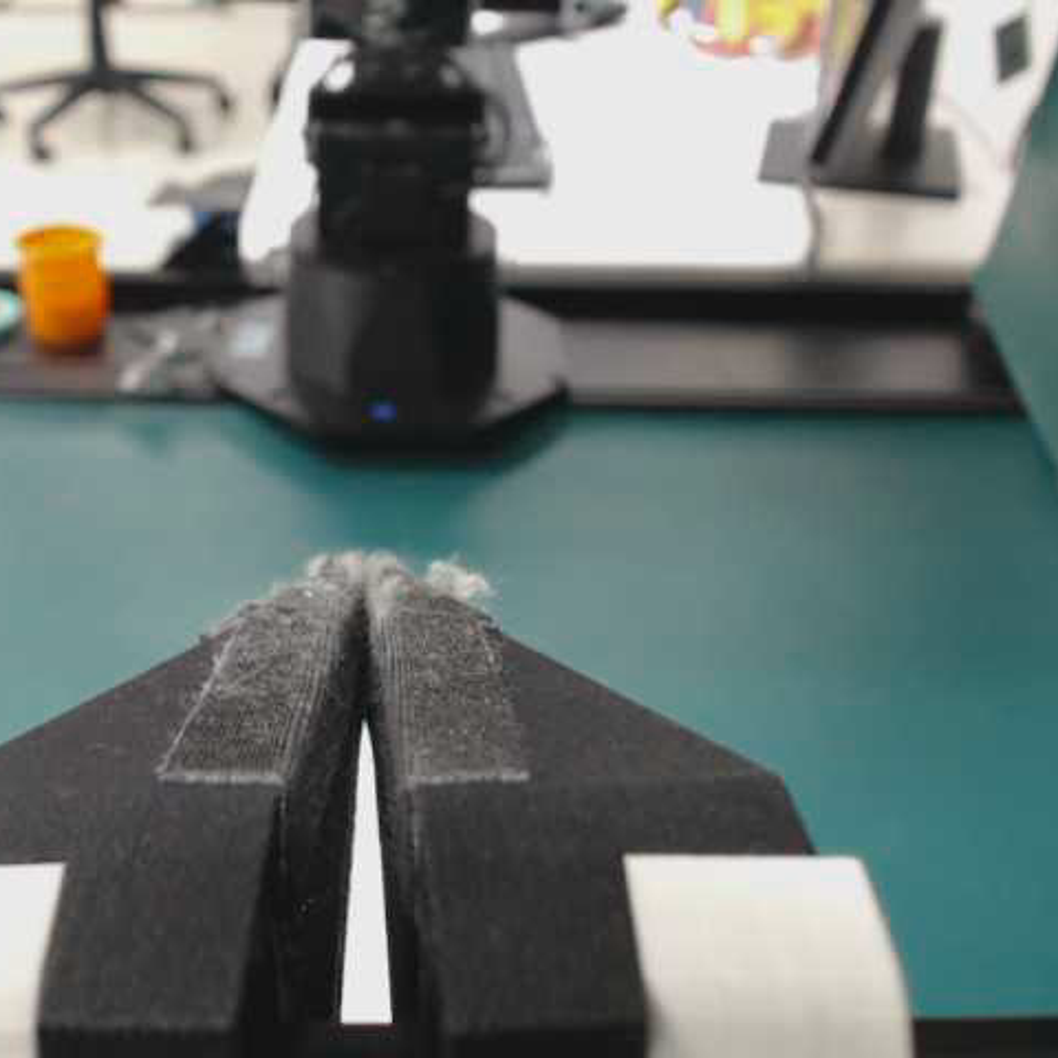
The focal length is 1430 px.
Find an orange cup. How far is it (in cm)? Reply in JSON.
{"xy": [60, 274], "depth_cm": 92.4}
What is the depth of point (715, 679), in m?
0.63
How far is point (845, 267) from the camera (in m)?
1.04
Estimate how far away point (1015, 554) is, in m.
0.72
